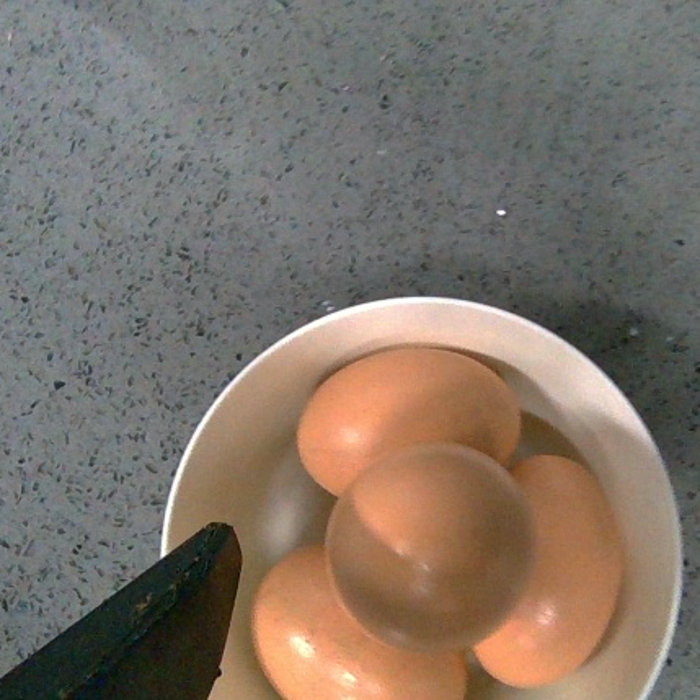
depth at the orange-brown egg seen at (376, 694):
14.4 cm
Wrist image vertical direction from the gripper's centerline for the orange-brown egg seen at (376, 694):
down
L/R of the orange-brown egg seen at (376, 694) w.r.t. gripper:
left
